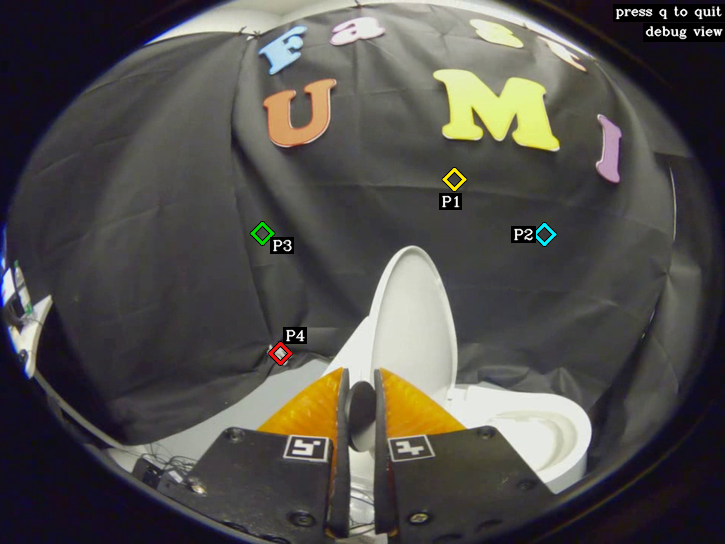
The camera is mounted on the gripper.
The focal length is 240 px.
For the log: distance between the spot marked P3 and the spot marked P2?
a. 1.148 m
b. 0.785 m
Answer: a.
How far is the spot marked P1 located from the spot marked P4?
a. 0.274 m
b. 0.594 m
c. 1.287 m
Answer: c.
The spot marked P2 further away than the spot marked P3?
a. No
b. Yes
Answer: a.
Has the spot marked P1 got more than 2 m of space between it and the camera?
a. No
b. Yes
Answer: a.
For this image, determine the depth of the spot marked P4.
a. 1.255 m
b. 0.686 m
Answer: a.
